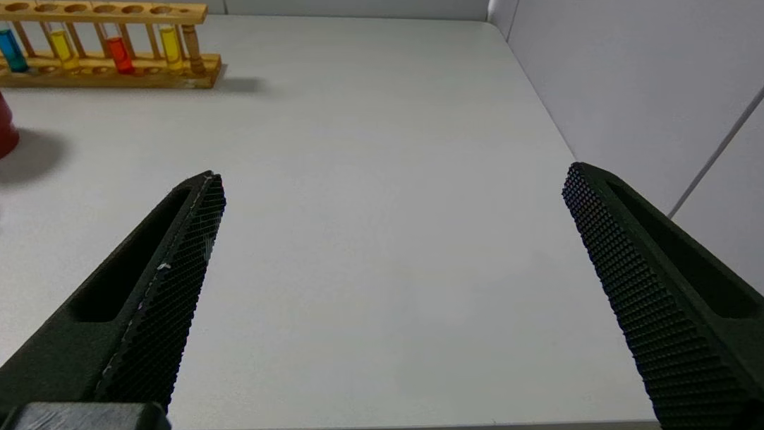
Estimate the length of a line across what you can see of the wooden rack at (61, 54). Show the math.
Physical size ~ 9.4 cm
Edges: (61, 86), (63, 0)
Size in pixels = sqrt((63 - 61)**2 + (86 - 0)**2) = 86 px
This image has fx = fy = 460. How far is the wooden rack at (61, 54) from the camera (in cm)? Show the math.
Depth = focal length * physical size / size in pixels = 460 * 9.4 / 86 = 50.3 cm
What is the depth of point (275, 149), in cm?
47.1
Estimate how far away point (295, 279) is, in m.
0.347
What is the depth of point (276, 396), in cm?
28.0
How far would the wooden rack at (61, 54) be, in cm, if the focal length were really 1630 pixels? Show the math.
Depth = focal length * physical size / size in pixels = 1630 * 9.4 / 86 = 178.2 cm
